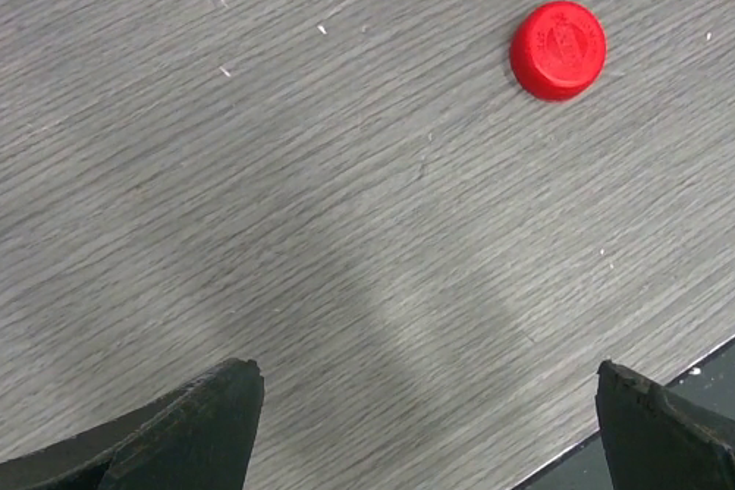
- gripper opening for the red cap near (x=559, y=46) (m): 0.033
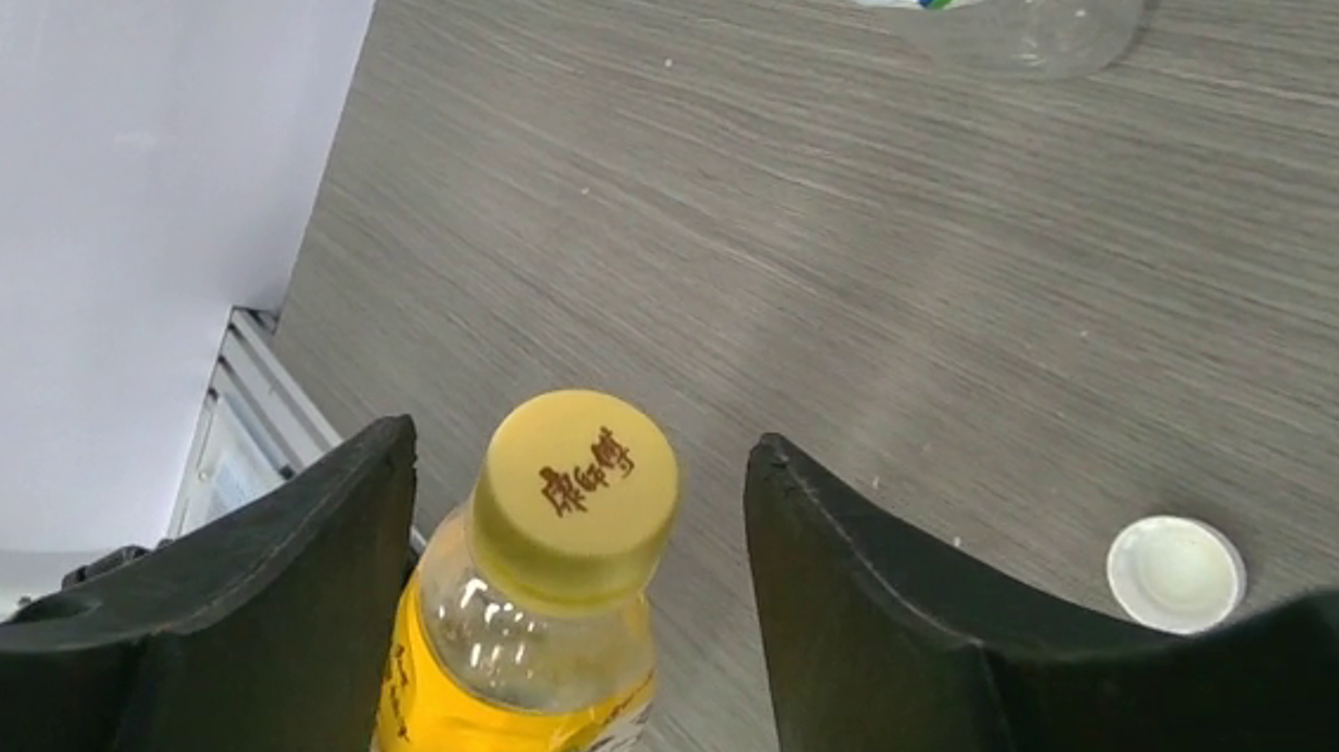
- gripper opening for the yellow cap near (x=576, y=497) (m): 0.029
